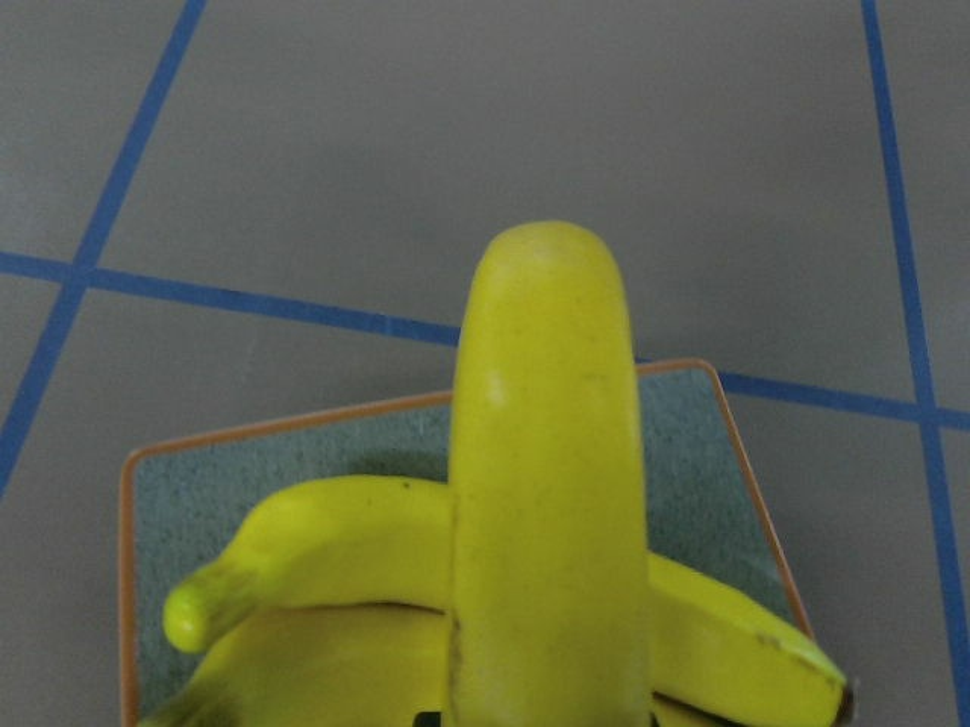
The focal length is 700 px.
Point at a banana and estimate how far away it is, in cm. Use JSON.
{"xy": [550, 599], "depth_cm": 13.2}
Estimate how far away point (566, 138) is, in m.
0.378
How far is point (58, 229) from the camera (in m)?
0.317
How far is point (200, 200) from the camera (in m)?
0.333
